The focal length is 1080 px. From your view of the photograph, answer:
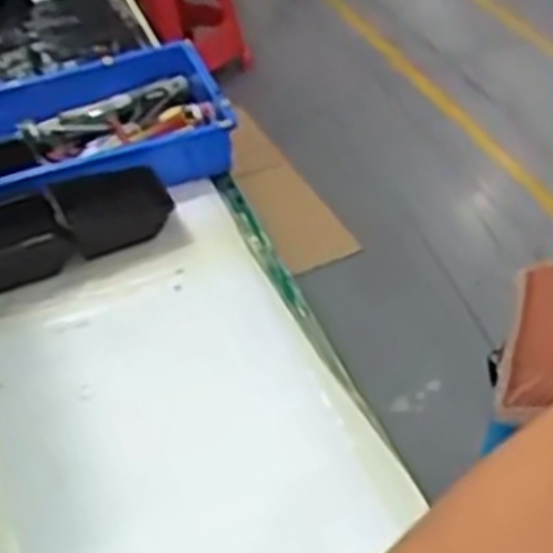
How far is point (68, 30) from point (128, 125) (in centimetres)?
48.3

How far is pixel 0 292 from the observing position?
127.8 cm

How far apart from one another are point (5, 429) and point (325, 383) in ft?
1.067

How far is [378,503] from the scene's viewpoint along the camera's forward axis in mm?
975

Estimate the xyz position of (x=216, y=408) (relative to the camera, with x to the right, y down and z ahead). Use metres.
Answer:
(-0.060, 0.133, 1.078)

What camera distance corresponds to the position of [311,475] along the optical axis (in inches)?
39.20

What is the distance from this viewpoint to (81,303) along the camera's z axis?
1.257 meters

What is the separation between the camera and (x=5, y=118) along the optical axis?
1551 mm

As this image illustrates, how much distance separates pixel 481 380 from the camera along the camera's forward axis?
2801 mm

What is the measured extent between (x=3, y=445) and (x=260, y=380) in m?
0.264

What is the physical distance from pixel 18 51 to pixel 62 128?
17.39 inches

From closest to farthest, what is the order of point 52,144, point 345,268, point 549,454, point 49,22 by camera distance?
point 549,454 → point 52,144 → point 49,22 → point 345,268

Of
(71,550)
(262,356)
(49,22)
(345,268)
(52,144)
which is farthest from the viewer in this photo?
(345,268)

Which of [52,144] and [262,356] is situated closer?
[262,356]

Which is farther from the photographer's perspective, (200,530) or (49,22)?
(49,22)

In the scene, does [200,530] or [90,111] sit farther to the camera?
[90,111]

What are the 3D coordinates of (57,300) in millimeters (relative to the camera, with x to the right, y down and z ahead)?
(-260, 28, 1267)

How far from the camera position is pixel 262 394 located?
3.482ft

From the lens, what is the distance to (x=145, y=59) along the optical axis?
156.5 centimetres

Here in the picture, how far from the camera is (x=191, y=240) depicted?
1.321m

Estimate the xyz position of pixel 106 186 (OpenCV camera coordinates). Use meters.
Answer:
(-0.214, -0.113, 1.353)

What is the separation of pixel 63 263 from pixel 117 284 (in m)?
0.074

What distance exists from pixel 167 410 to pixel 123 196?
1.171 ft
